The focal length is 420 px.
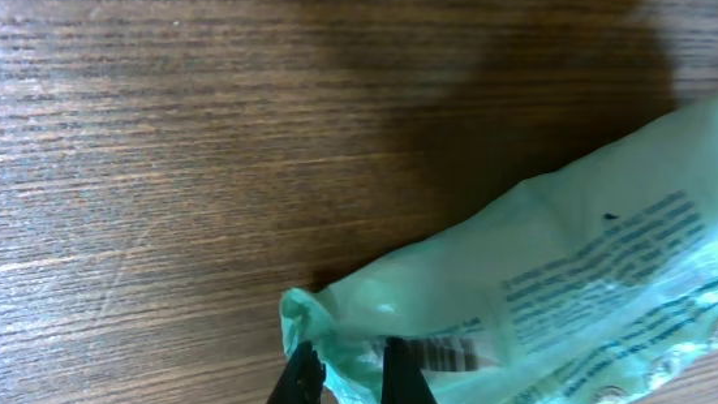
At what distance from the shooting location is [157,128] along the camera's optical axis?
0.07 meters

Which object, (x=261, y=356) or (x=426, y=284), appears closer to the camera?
(x=426, y=284)

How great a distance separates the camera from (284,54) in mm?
74

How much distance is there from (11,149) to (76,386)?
5.4 cm

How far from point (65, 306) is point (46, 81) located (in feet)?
0.14

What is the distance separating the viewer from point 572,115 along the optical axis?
9.8 centimetres

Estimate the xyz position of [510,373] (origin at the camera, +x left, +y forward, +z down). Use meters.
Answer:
(-0.032, 0.087, 0.036)

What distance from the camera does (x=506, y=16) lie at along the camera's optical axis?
83mm

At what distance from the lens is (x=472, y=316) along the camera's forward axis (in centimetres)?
7.9

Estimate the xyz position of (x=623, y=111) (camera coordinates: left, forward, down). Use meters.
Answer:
(-0.064, 0.102, -0.022)

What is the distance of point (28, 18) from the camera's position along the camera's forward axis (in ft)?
0.20

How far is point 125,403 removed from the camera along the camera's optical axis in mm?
96

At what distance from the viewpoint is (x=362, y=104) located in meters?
0.08

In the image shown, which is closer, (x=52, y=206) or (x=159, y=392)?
(x=52, y=206)

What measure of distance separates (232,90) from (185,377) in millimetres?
68

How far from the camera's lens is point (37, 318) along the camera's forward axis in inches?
3.20

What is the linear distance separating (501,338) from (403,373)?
0.079ft

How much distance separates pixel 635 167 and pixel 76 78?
0.324 feet

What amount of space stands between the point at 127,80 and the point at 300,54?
29 mm

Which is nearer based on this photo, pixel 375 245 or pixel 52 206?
pixel 52 206

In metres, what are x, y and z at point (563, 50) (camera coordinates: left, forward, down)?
(-0.043, 0.090, -0.032)
